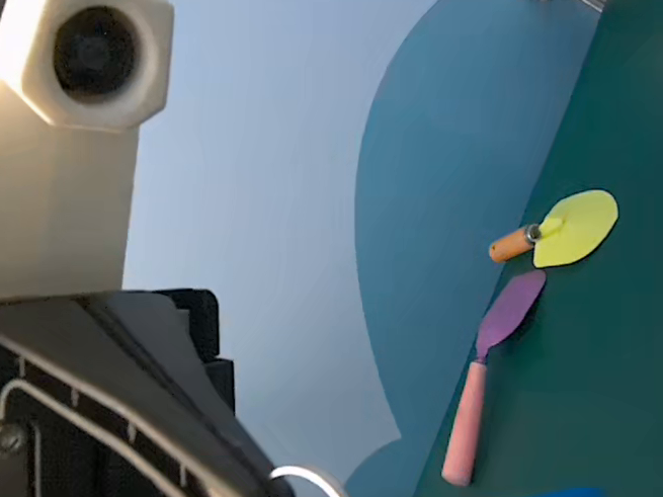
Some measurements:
Find how much deeper the surface at (x=549, y=290) is than the surface at (x=637, y=307) in this image.
by 13.0cm
Need to know how much deeper the surface at (x=275, y=287) is than the surface at (x=113, y=310).
My estimate is 59.8cm.
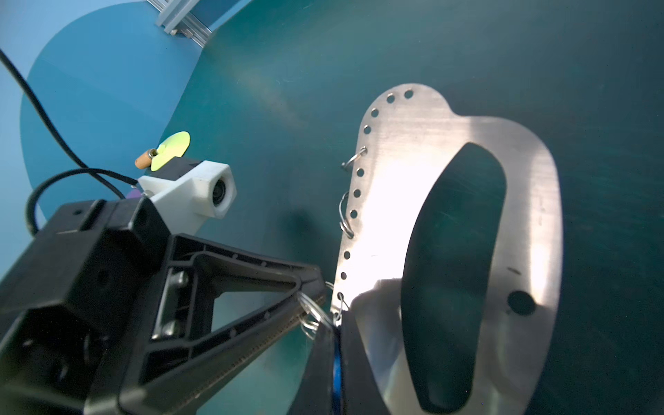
Need to know how much deeper the surface at (x=218, y=134) is than the keys seen at (x=336, y=367).
My estimate is 26.6cm.
